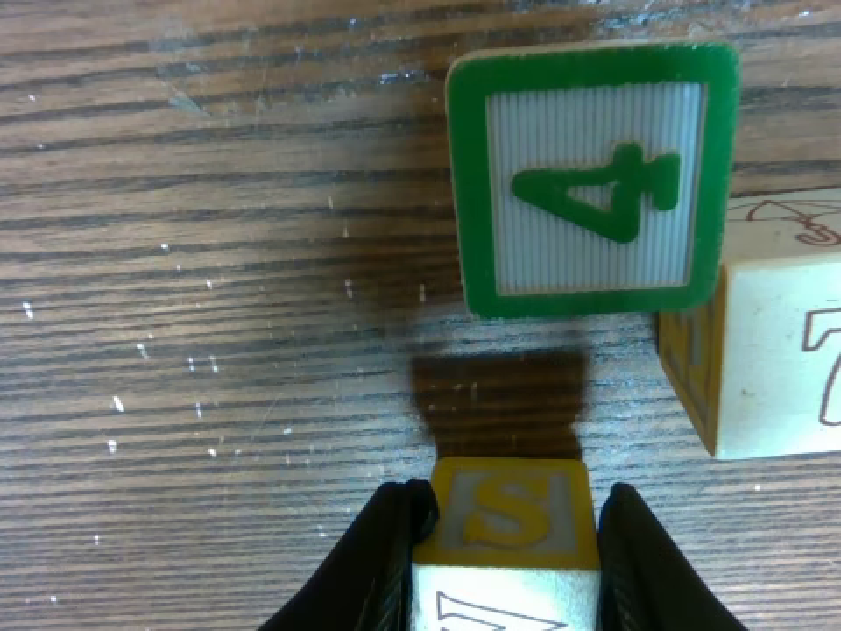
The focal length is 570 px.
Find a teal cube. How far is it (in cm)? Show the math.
Pixel: (593, 123)
Opposite edges: (454, 186), (729, 172)
Size in pixels = sqrt((729 - 454)^2 + (186 - 172)^2) = 275 px
Physical size ≈ 2.9 cm
Depth = focal length * physical size / size in pixels = 570 * 2.9 / 275 = 6.0 cm
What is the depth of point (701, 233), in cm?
6.4
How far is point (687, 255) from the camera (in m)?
0.065
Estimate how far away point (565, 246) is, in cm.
6.5
